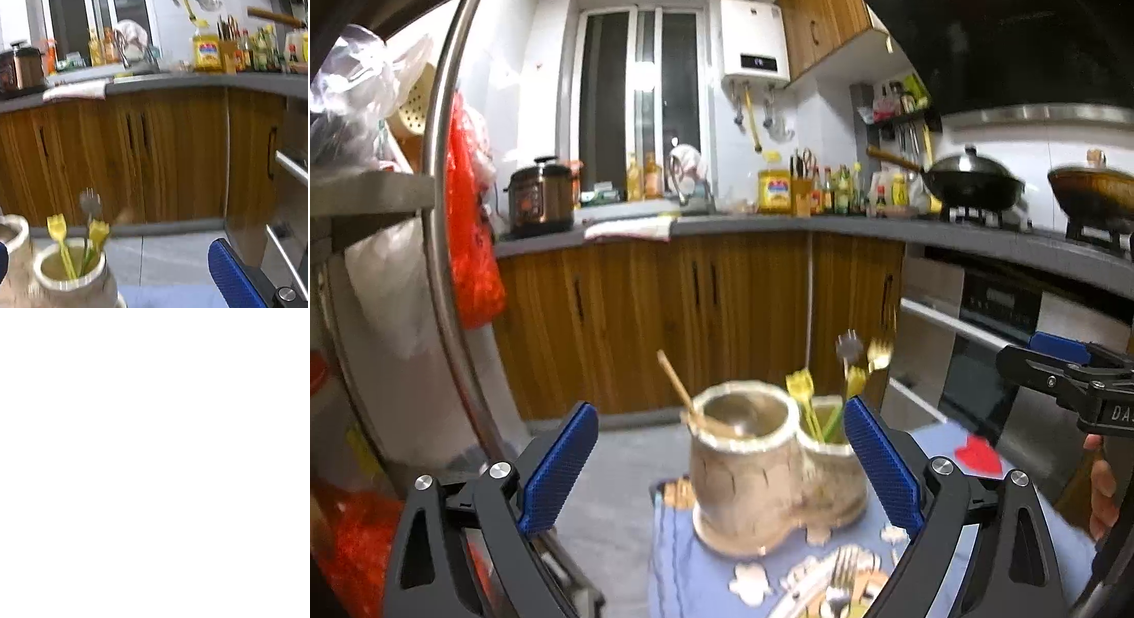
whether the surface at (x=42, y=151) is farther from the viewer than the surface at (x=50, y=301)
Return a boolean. true
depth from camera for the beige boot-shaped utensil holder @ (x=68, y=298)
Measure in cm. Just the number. 21.2
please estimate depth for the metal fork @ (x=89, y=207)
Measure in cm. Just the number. 25.2
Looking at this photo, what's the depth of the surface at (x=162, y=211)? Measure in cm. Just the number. 121.1
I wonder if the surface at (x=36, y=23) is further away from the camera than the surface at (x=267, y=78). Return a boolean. true
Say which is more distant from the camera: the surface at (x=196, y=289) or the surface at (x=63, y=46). surface at (x=63, y=46)
